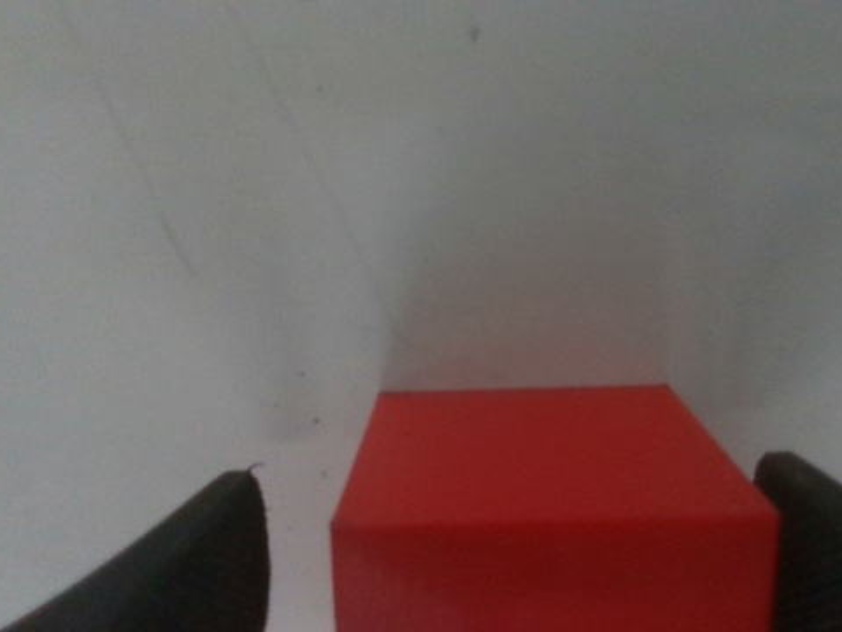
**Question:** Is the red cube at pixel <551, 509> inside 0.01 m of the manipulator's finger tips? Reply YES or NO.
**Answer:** NO

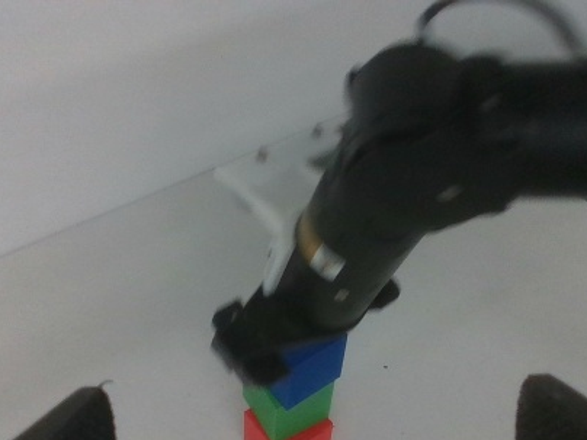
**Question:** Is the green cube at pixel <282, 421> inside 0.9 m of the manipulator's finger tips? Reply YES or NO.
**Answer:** YES

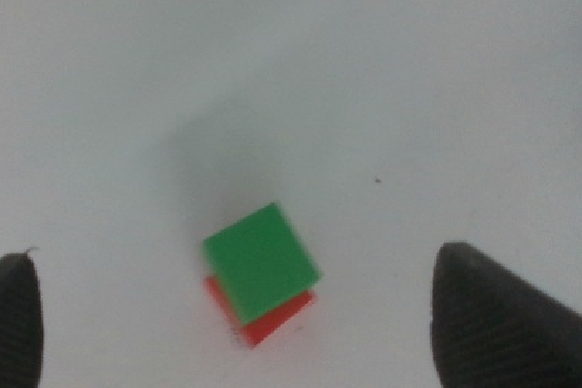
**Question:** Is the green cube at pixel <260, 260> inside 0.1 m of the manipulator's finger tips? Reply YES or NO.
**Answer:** NO

